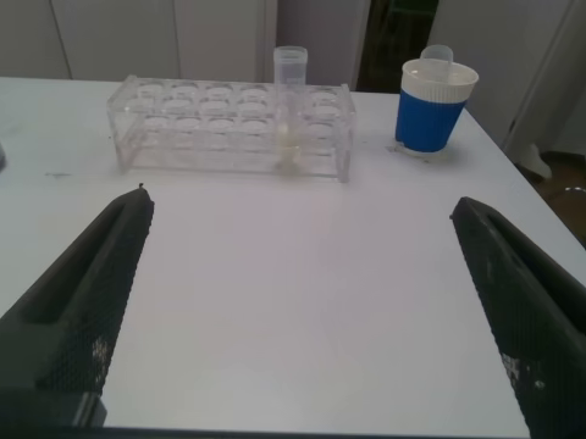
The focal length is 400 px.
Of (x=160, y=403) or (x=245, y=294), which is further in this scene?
(x=245, y=294)

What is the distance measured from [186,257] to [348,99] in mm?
229

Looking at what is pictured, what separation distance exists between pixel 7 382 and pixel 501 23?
1.71m

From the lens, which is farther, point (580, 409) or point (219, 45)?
point (219, 45)

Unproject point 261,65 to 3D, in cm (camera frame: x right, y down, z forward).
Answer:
(-8.7, -42.5, 109.0)

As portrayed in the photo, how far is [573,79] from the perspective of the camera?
162.7cm

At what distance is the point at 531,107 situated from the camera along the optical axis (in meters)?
1.56

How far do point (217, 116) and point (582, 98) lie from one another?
197.7 centimetres

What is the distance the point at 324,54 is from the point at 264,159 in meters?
0.93

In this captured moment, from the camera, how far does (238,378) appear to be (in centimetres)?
24.3

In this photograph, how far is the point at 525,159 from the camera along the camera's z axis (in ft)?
5.82

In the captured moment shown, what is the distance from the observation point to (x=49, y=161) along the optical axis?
415 mm

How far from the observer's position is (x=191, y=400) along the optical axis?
23.0 centimetres

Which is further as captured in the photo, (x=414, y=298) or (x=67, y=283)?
(x=414, y=298)

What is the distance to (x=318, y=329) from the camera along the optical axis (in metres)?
0.28

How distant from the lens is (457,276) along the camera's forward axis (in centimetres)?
32.5

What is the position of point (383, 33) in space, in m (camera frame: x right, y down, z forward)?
(0.615, -1.267, 2.740)

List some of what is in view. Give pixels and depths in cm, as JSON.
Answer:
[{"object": "white tube", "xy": [289, 110], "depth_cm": 38.4}]
